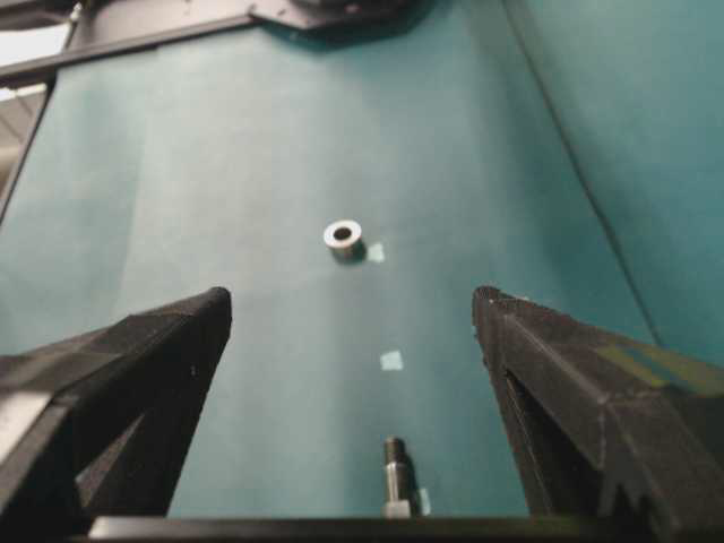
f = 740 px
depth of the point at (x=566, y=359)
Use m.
0.104m
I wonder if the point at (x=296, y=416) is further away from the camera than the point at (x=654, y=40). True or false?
false
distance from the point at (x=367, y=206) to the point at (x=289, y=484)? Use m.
0.215m
